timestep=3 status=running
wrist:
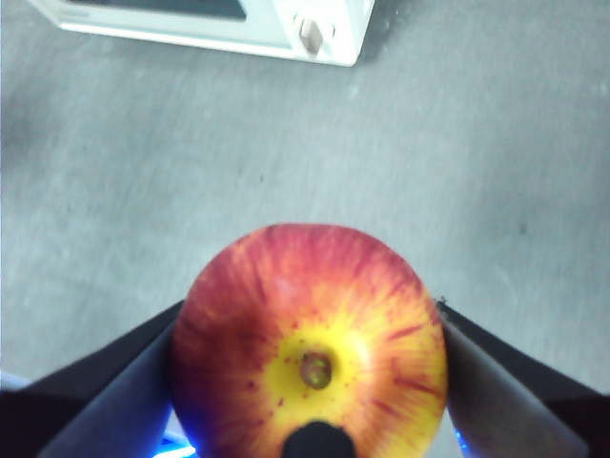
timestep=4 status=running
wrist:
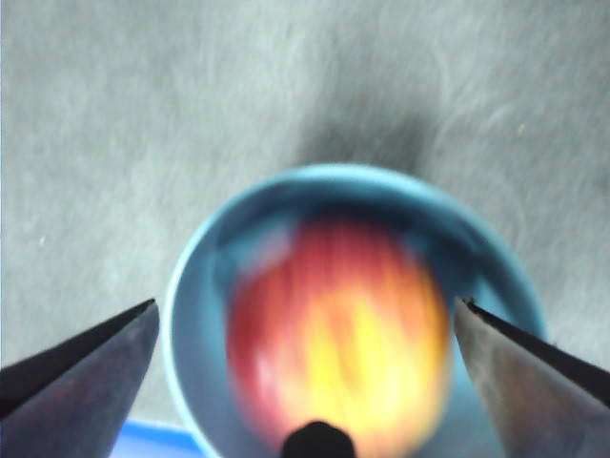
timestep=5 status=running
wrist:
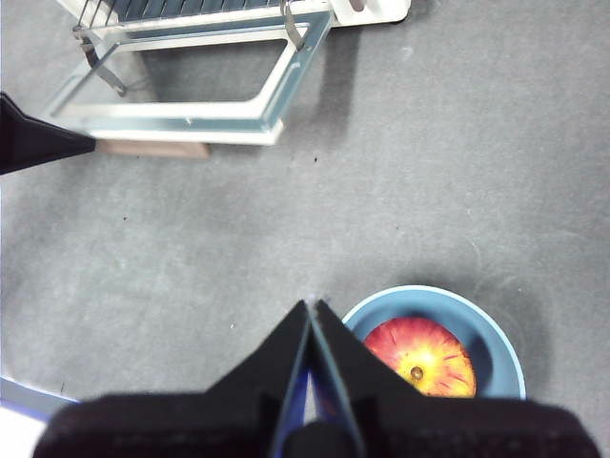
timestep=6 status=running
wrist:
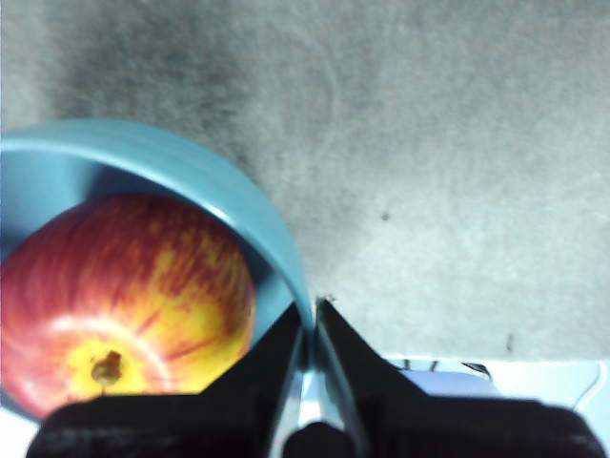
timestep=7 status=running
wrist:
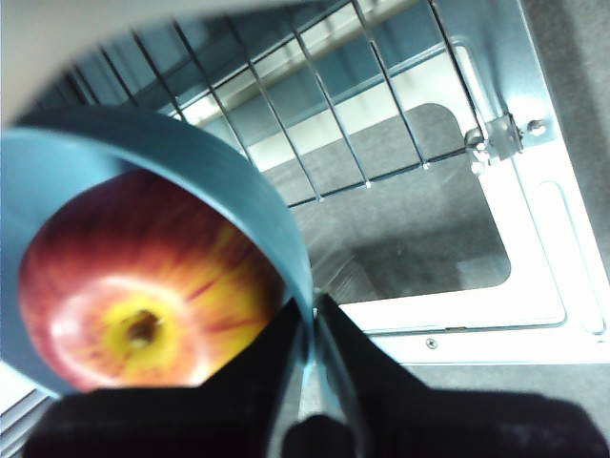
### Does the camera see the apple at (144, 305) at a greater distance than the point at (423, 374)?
no

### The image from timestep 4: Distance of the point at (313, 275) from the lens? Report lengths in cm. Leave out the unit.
12.8

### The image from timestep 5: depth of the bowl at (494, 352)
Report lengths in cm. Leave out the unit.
27.4

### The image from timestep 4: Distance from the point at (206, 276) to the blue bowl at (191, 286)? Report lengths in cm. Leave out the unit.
0.6

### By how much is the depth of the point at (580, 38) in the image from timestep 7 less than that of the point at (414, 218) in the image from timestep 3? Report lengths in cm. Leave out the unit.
22.5

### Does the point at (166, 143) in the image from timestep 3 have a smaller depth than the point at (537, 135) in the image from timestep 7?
no

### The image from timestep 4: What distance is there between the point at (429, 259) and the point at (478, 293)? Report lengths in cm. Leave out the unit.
2.0

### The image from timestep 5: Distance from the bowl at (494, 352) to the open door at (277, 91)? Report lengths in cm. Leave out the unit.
24.0

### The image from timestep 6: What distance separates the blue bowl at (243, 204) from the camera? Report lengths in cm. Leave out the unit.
10.7

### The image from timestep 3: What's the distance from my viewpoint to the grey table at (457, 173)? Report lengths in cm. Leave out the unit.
39.8

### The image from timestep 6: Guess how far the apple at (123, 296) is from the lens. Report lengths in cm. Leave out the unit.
10.5

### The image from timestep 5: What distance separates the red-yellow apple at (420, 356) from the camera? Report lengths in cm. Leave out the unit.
26.1

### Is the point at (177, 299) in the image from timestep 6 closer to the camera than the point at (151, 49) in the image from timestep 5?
yes

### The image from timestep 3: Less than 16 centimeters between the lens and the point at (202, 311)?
yes

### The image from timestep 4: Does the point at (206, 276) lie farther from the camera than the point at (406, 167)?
no

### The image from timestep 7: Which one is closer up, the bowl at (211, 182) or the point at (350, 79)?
bowl at (211, 182)

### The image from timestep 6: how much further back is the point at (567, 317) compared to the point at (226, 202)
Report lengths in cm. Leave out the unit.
7.4

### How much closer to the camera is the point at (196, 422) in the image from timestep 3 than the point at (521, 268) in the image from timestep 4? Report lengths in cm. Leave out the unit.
7.4

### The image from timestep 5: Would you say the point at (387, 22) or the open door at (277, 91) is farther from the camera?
point at (387, 22)

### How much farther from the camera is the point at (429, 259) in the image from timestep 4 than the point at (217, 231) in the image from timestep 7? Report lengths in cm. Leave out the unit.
3.8

